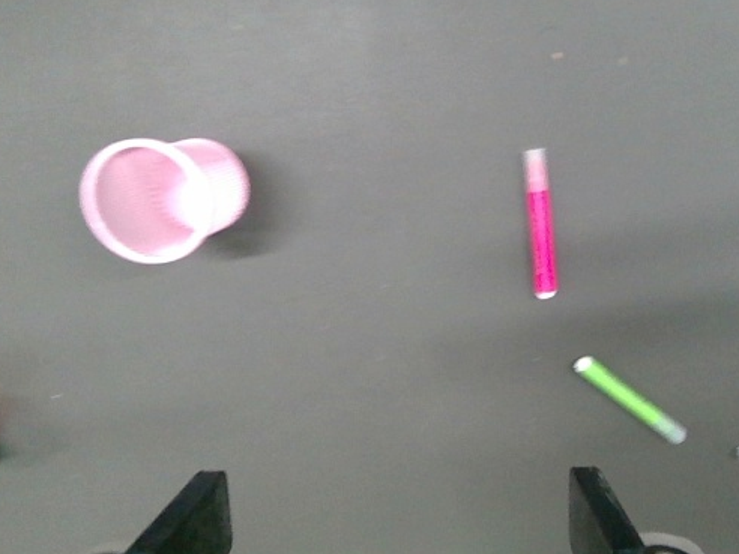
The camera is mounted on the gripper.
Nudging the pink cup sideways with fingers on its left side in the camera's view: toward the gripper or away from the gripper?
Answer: Toward the gripper.
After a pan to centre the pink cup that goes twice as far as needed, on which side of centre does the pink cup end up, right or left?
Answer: Right.
